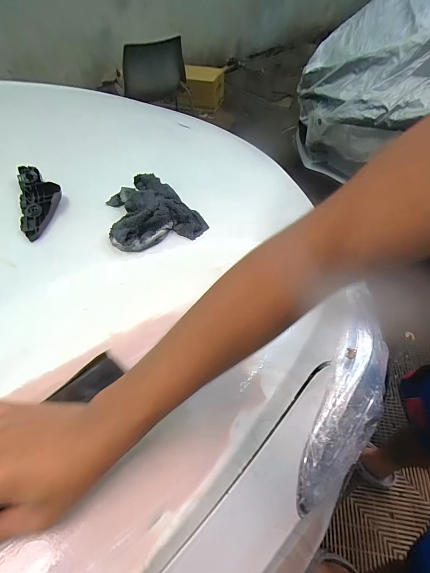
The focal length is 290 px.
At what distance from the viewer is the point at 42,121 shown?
0.87 m

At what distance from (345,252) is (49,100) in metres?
1.03

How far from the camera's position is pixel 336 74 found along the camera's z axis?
1435 millimetres

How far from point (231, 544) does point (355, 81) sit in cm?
171.7

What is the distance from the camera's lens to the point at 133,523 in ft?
0.86

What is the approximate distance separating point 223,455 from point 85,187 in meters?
0.99

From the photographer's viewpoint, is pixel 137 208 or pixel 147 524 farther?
pixel 137 208

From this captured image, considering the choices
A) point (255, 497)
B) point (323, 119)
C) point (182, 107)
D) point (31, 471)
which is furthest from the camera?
point (182, 107)

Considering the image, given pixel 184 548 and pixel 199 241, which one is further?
pixel 199 241

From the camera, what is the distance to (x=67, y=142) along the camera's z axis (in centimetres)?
91.6

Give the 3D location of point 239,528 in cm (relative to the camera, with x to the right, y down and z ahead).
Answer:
(2.8, 27.4, 33.0)

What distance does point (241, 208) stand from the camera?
111.5cm

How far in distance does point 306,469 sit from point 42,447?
0.33 m

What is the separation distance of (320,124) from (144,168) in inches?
41.79

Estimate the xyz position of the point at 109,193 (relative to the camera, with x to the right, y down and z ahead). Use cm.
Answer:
(-37.8, -33.3, 103.9)

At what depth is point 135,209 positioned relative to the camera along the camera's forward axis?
0.48 m

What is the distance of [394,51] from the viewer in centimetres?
123.4

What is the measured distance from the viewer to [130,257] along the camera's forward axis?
1.496 ft

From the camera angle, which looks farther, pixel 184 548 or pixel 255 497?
pixel 255 497

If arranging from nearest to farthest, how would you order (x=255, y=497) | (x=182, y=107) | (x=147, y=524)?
(x=147, y=524), (x=255, y=497), (x=182, y=107)

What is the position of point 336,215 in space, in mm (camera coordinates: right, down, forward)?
(87, -51, 207)

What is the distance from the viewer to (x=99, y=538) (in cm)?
25.3

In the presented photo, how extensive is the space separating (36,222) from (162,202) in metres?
0.20
